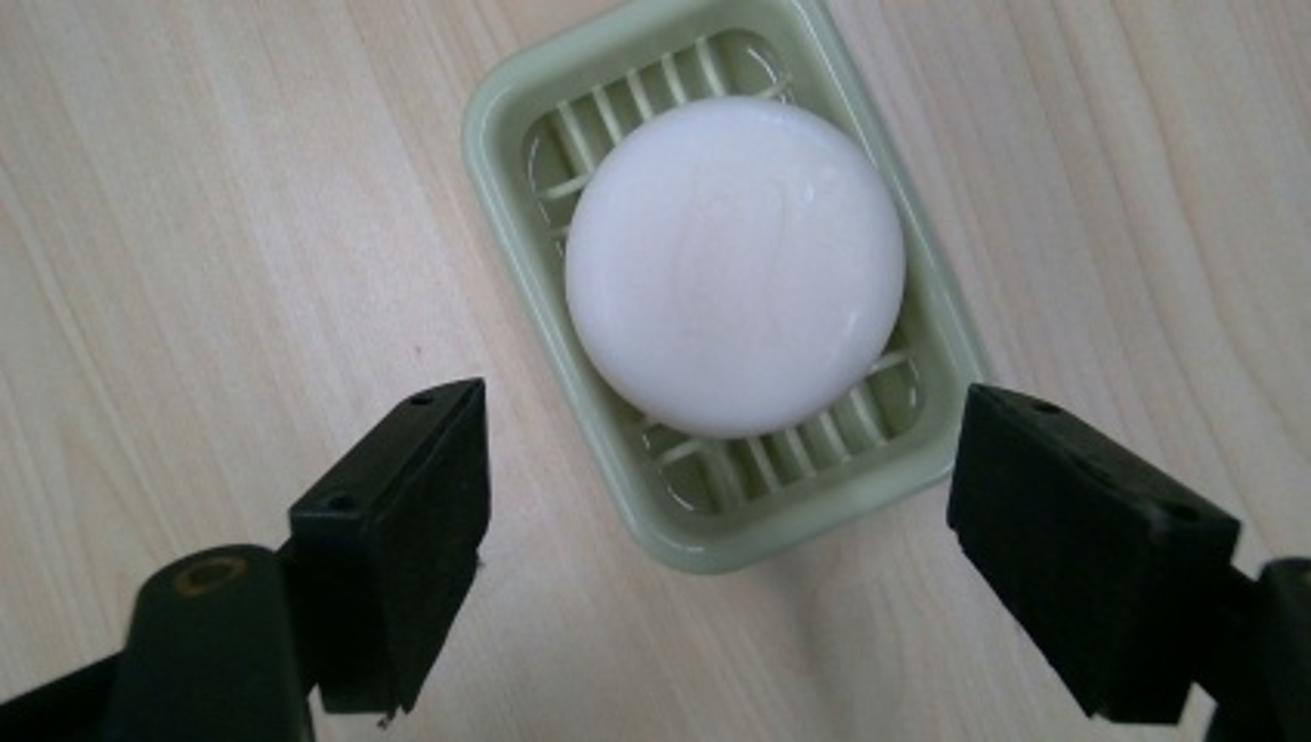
1. Is the width of the round white soap bar above 1.1 inches?
A: No B: Yes
B: Yes
2. Let me know the depth of the pale green slatted soap dish.
A: 5.7 inches B: 9.9 inches
A: 5.7 inches
3. If I drew a straight line from the round white soap bar at x=737, y=264 to the pale green slatted soap dish at x=904, y=465, how long would it be?
A: 0.8 inches B: 2.4 inches C: 4.1 inches D: 1.4 inches
B: 2.4 inches
4. Tell me the distance from the camera to the round white soap bar.
A: 2.2 inches B: 10.2 inches C: 1.0 inches D: 4.8 inches
D: 4.8 inches
